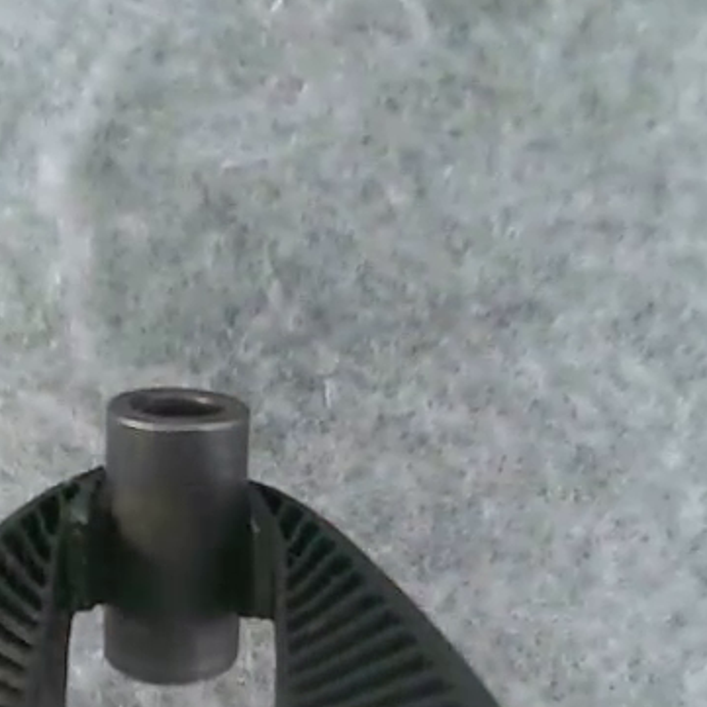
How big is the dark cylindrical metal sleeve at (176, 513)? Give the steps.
True size ≈ 4.1 cm
Endpoints: (175, 682), (178, 389)
Size in pixels = √((178 − 175)² + (682 − 389)²) = 293 px
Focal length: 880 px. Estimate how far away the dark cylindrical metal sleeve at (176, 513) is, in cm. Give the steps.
Depth = focal length × true size / size in pixels = 880 × 4.1 / 293 = 12.3 cm
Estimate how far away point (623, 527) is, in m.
0.163
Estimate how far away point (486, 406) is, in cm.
16.1
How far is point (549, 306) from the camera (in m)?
0.160
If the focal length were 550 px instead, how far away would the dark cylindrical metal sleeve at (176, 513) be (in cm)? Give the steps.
Depth = focal length × true size / size in pixels = 550 × 4.1 / 293 = 7.7 cm
